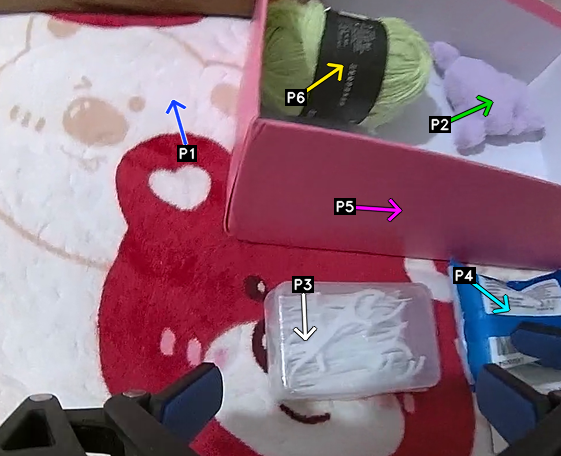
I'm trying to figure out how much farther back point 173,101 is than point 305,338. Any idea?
7.8 centimetres
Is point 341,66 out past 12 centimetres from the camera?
yep
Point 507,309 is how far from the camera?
23.9 centimetres
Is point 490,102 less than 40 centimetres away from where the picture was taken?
yep
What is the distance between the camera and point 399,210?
21.3 centimetres
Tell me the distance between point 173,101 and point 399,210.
17.1 centimetres
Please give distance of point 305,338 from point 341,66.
15.6 centimetres
